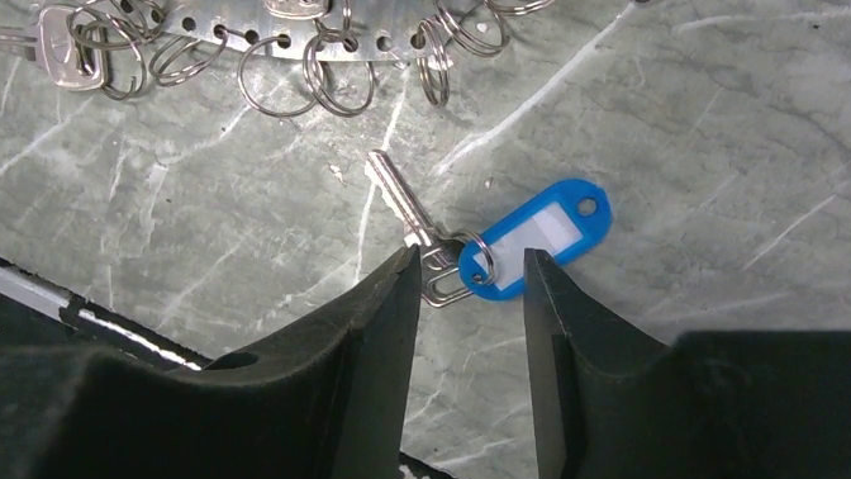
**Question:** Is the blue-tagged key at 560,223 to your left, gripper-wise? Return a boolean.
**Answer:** False

